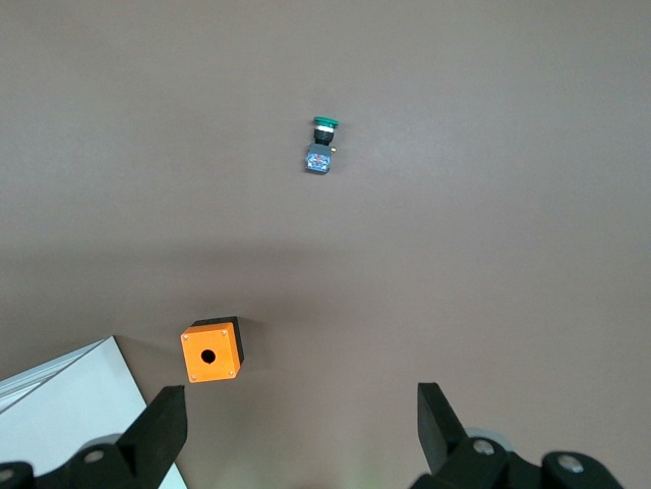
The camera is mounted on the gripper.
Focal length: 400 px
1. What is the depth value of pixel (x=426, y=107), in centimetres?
58.4 centimetres
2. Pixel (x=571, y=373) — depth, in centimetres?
65.0 centimetres
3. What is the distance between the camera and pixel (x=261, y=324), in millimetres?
647 millimetres
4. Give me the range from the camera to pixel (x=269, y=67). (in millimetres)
580 millimetres
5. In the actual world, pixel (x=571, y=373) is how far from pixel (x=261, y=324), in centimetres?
52.0 centimetres
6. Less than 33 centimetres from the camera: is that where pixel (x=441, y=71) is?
No
